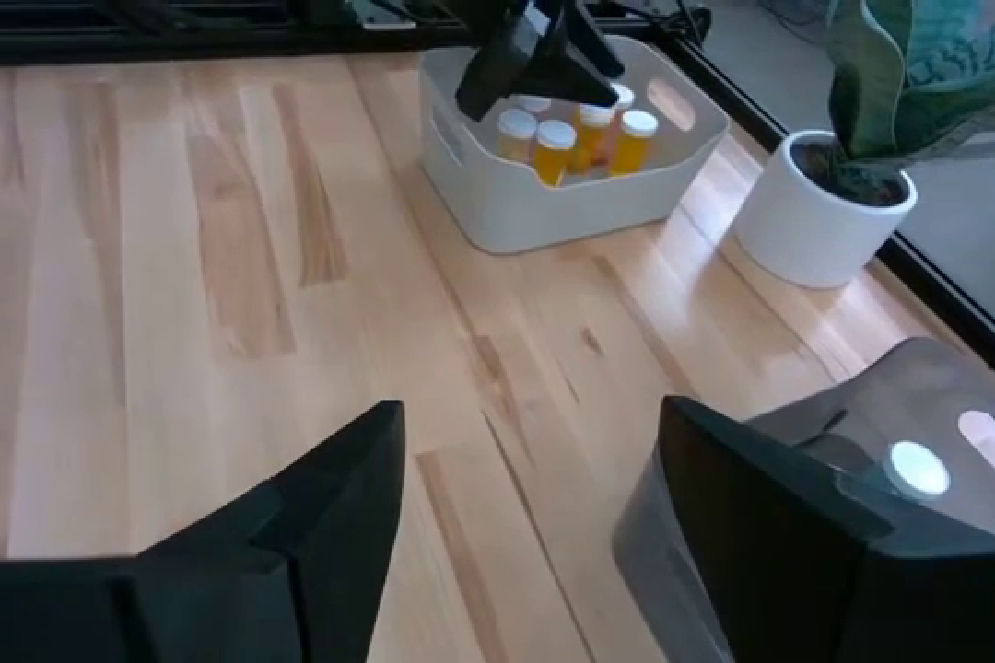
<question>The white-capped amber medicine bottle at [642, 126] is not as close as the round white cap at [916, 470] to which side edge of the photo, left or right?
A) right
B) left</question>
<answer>A) right</answer>
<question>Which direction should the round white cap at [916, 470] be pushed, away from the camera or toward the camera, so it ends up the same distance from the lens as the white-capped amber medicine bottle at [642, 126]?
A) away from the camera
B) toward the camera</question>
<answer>A) away from the camera</answer>
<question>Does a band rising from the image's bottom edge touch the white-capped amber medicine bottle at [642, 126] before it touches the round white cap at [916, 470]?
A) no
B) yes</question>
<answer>A) no</answer>
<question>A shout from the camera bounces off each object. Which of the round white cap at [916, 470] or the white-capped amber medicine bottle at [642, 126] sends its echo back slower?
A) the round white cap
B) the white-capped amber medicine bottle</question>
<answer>B) the white-capped amber medicine bottle</answer>
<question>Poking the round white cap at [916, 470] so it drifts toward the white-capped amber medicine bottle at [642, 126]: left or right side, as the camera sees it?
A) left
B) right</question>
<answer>B) right</answer>
